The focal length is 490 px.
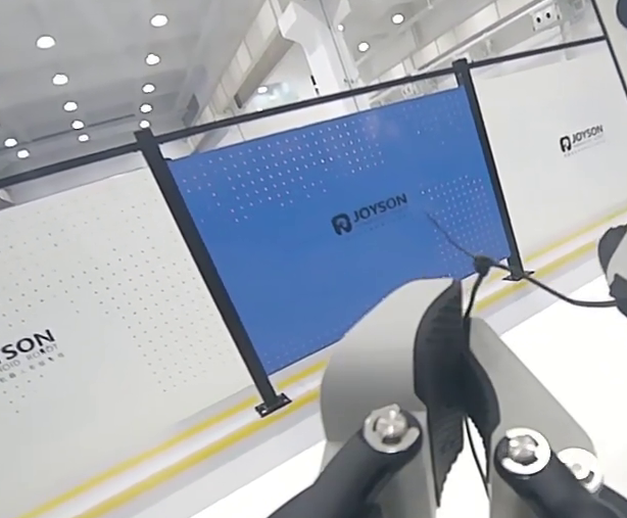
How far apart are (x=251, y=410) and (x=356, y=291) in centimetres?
69.2

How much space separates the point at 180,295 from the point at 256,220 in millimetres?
419

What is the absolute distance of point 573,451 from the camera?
7.9 cm

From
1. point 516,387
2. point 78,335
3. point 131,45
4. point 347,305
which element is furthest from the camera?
point 131,45

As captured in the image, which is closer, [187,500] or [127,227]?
[187,500]

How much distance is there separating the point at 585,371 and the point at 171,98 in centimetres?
716.5

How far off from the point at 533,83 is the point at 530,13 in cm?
320.3

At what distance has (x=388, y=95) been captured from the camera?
8.357 feet

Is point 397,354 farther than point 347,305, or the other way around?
point 347,305

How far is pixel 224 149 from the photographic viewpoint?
6.878 ft

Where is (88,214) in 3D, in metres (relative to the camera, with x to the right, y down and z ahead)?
(-0.771, -0.149, 1.977)

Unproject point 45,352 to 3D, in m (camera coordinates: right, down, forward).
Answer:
(-0.933, 0.338, 1.964)

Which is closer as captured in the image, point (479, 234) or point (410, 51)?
point (479, 234)

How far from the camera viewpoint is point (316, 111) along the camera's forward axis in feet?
7.809

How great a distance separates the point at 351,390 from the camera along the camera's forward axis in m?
0.100

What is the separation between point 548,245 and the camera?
268.6cm

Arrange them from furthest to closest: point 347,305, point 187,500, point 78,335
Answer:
point 347,305 > point 78,335 > point 187,500

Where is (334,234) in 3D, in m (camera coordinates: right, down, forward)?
(0.094, -0.110, 2.246)

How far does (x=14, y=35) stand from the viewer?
497.8 cm

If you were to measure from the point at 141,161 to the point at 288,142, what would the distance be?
55.1 centimetres

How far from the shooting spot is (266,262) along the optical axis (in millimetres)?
2153

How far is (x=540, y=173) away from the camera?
2618 mm

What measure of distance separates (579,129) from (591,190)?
0.375m
